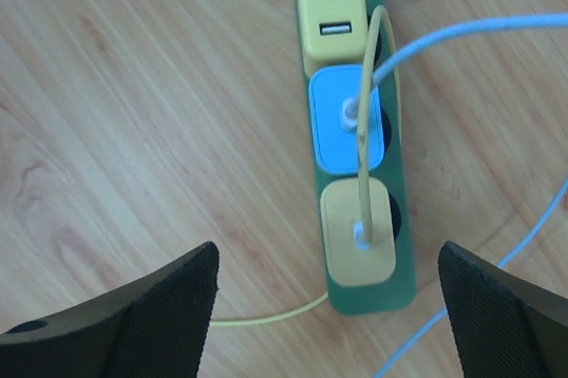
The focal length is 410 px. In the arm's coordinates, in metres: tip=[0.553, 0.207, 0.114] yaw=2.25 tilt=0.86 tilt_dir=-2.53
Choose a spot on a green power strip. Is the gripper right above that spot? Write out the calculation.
Green power strip: at (392, 295)
Where the gripper would land: (326, 250)
Offset right in the image ≈ 0.034 m
Offset up in the image ≈ -0.028 m
Image right, in the arm's axes = (cos(yaw), sin(yaw)) = (cos(2.25), sin(2.25)) = (-0.628, 0.778)
Image up, in the arm's axes = (-sin(yaw), cos(yaw)) = (-0.778, -0.628)
Move = offset right * image right + offset up * image up = 0.034 * (-0.628, 0.778) + (-0.028) * (-0.778, -0.628) = (0.000, 0.044) m
Target = tip + move = (0.553, 0.207) + (0.000, 0.044) = (0.553, 0.251) m
Distance to move = sqrt(0.000^2 + 0.044^2) = 0.044 m
Lined up (within 0.02 m)? 0.044 >= 0.02, so no
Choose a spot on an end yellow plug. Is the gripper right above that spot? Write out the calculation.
End yellow plug: at (354, 266)
Where the gripper would land: (326, 250)
Offset right in the image ≈ 0.011 m
Offset up in the image ≈ -0.007 m
Image right, in the arm's axes = (cos(yaw), sin(yaw)) = (cos(2.25), sin(2.25)) = (-0.628, 0.778)
Image up, in the arm's axes = (-sin(yaw), cos(yaw)) = (-0.778, -0.628)
Move = offset right * image right + offset up * image up = 0.011 * (-0.628, 0.778) + (-0.007) * (-0.778, -0.628) = (-0.001, 0.013) m
Target = tip + move = (0.553, 0.207) + (-0.001, 0.013) = (0.552, 0.220) m
Distance to move = sqrt((-0.001)^2 + 0.013^2) = 0.013 m
Lined up (within 0.02 m)? 0.013 < 0.02, so yes
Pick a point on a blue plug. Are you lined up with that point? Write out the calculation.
Blue plug: at (335, 83)
Where the gripper would land: (326, 250)
Offset right in the image ≈ 0.003 m
Offset up in the image ≈ 0.064 m
Image right, in the arm's axes = (cos(yaw), sin(yaw)) = (cos(2.25), sin(2.25)) = (-0.628, 0.778)
Image up, in the arm's axes = (-sin(yaw), cos(yaw)) = (-0.778, -0.628)
Move = offset right * image right + offset up * image up = 0.003 * (-0.628, 0.778) + 0.064 * (-0.778, -0.628) = (-0.052, -0.038) m
Target = tip + move = (0.553, 0.207) + (-0.052, -0.038) = (0.501, 0.169) m
Distance to move = sqrt((-0.052)^2 + (-0.038)^2) = 0.064 m
Lined up (within 0.02 m)? 0.064 >= 0.02, so no
